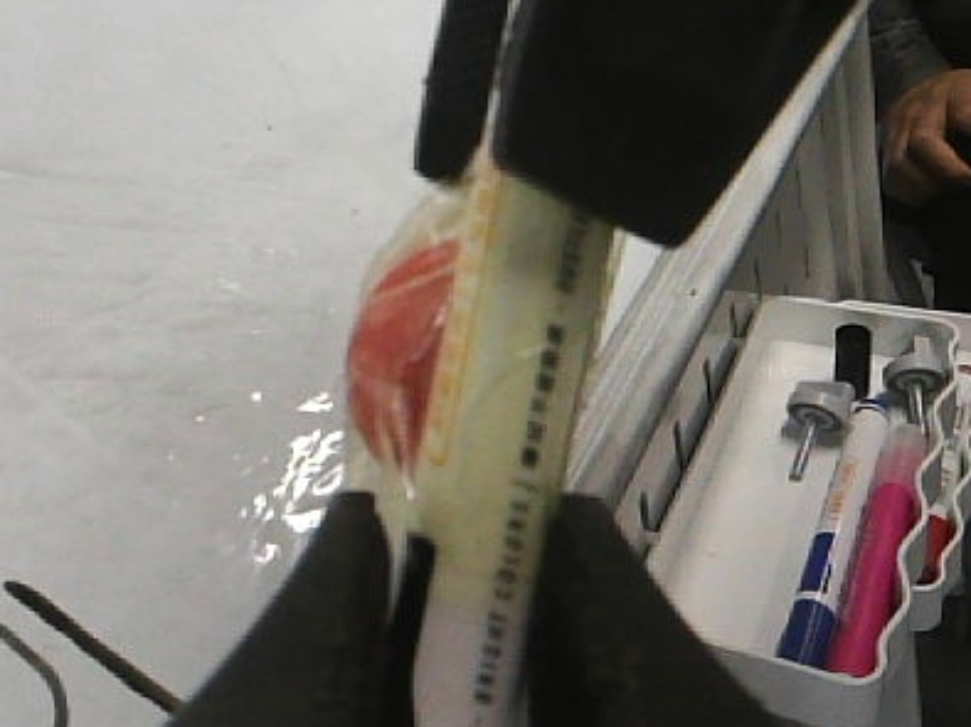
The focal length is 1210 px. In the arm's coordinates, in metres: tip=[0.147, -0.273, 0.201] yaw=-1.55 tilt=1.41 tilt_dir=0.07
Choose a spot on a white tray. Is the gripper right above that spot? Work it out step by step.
White tray: at (765, 671)
Going straight down, the gripper lands at: (465, 584)
Error right in the picture ≈ 0.038 m
Error up in the picture ≈ 0.191 m (as if seen from straight overhead; perspective puts the point's pixel below the landing spot)
Picture right, in the arm's axes = (cos(yaw), sin(yaw)) = (cos(-1.55), sin(-1.55)) = (0.021, -1.000)
Picture up, in the arm's axes = (-sin(yaw), cos(yaw)) = (1.000, 0.021)
Move = error right * picture right + error up * picture up = 0.038 * (0.021, -1.000) + 0.191 * (1.000, 0.021) = (0.192, -0.034) m
Goal = tip + move = (0.147, -0.273) + (0.192, -0.034) = (0.339, -0.307) m
Length of the move = sqrt(0.192^2 + (-0.034)^2) = 0.195 m
Lined up (within 0.02 m)? 0.195 >= 0.02, so no
